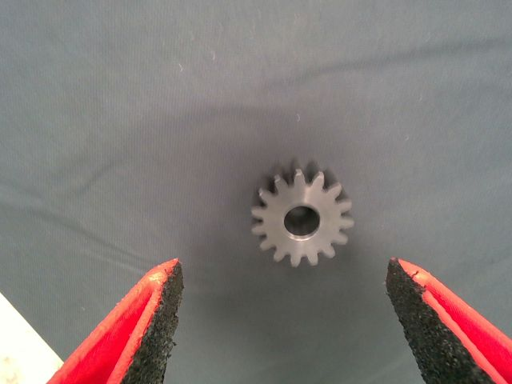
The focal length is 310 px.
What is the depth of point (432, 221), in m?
0.148
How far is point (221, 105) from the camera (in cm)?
13.3
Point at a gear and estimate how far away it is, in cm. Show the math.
Pixel: (301, 219)
Endpoints: (255, 219), (347, 215)
Apparent size = sqrt((347 - 255)^2 + (219 - 215)^2) = 92 px
Actual size: about 3.8 cm
Distance from the camera = focal length * actual size / apparent size = 310 * 3.8 / 92 = 12.8 cm
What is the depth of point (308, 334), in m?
0.174
